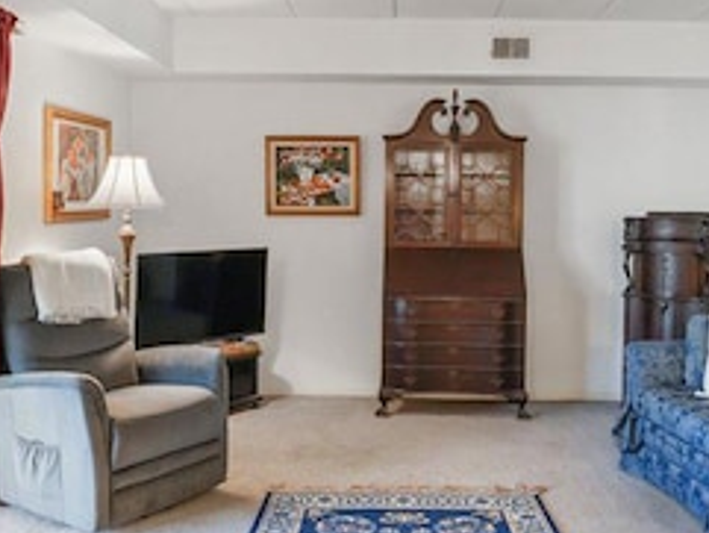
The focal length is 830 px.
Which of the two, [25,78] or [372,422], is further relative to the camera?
[372,422]

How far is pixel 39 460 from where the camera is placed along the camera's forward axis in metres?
3.68

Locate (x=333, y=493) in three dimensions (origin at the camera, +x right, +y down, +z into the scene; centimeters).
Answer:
(-9, 107, 400)

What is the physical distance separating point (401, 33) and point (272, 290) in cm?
199

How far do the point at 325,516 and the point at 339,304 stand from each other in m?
2.39

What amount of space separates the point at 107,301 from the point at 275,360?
1.97 m

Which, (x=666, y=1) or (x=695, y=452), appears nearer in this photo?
(x=695, y=452)

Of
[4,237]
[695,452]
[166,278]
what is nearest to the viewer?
[695,452]

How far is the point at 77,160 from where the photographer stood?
16.2 ft

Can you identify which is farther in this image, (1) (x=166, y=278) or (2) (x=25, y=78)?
(1) (x=166, y=278)

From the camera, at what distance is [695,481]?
352cm

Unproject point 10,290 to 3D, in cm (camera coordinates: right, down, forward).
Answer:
(-157, 10, 391)

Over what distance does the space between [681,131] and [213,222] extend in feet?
11.0

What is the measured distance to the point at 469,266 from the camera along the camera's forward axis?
5427mm

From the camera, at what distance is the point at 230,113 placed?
232 inches

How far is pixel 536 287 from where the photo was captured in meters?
5.77

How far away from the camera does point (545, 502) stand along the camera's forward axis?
3864 millimetres

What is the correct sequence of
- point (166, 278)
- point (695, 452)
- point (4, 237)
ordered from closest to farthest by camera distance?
point (695, 452), point (4, 237), point (166, 278)

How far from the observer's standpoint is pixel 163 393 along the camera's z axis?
398 centimetres

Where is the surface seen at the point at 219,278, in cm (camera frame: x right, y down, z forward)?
(-87, 7, 548)

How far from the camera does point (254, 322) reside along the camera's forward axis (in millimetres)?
5657

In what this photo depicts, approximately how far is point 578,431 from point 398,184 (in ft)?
6.44

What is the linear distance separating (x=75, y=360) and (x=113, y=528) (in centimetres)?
86
